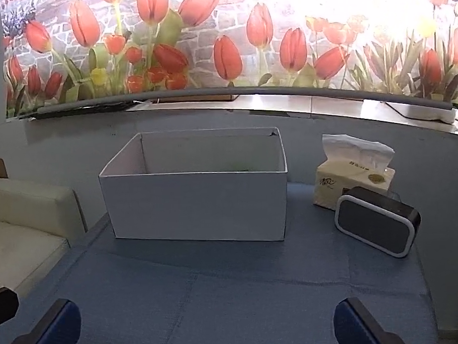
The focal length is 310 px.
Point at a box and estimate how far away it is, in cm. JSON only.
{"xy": [219, 184], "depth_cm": 43.6}
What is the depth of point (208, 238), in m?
0.492
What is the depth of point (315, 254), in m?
0.444
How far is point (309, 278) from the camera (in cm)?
40.6
